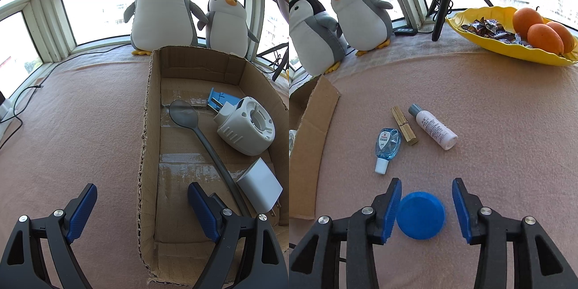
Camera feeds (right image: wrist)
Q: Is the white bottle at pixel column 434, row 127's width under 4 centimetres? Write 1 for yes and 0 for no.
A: 1
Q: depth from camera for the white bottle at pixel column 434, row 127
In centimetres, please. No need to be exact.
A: Approximately 16 centimetres.
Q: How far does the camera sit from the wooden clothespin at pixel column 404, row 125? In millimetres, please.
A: It's 180 millimetres away.
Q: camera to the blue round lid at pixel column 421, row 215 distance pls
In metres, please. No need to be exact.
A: 0.13 metres, roughly.
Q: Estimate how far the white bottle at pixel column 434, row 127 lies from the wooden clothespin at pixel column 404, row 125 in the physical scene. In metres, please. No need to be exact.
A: Roughly 0.04 metres.
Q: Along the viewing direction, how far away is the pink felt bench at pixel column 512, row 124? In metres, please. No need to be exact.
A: Somewhere near 0.16 metres.
